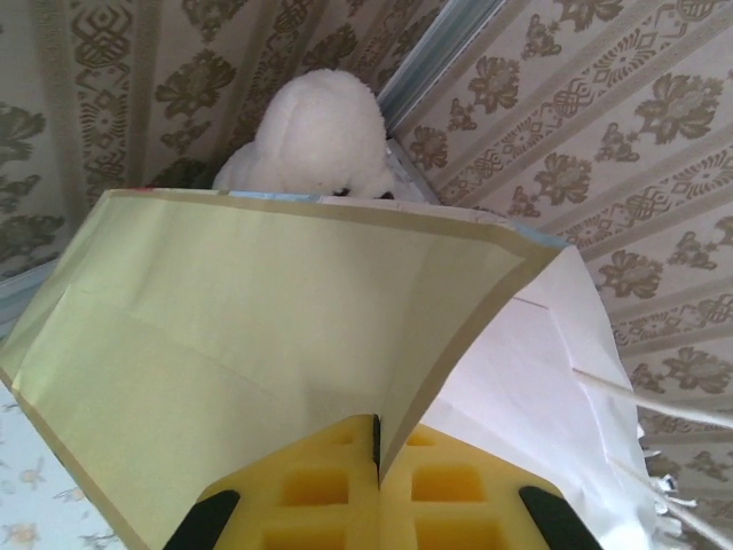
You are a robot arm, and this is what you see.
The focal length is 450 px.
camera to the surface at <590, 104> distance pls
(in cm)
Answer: 47.7 centimeters.
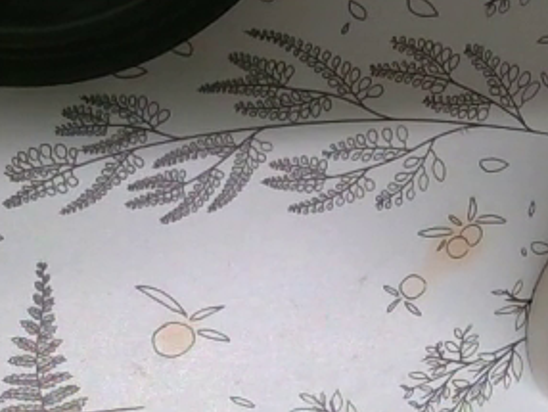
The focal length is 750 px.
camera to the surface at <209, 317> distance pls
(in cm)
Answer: 15.2 centimeters.
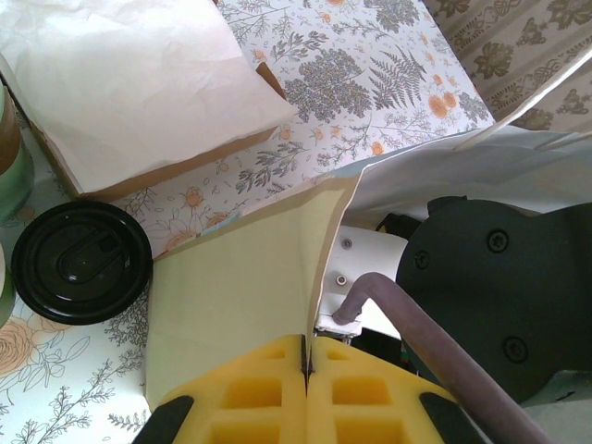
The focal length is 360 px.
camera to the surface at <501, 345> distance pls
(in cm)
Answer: 8.7 centimeters.
